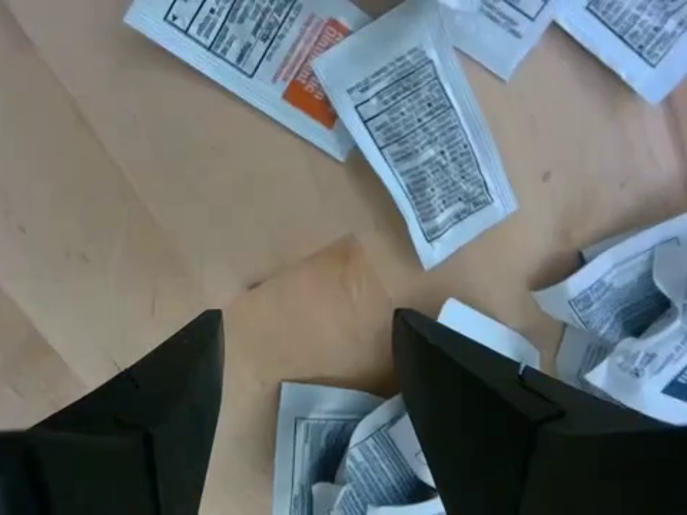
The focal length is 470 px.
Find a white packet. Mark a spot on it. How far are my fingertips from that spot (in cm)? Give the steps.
Where the fingertips would meet: at (320, 336), depth ≈ 10.9 cm
White packet: at (394, 80), depth ≈ 11.6 cm
Forward = object depth - fingertip depth = 11.6 - 10.9 = 0.7 cm
Right of the fingertips ≈ 1.9 cm
Down from the fingertips ≈ -6.3 cm
Distance = sqrt(forward^2 + right^2 + down^2) = sqrt(0.7^2 + 1.9^2 + (-6.3)^2) = 6.6 cm
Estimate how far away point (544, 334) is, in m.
0.143
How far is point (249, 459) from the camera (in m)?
0.148
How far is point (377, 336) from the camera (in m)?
0.138
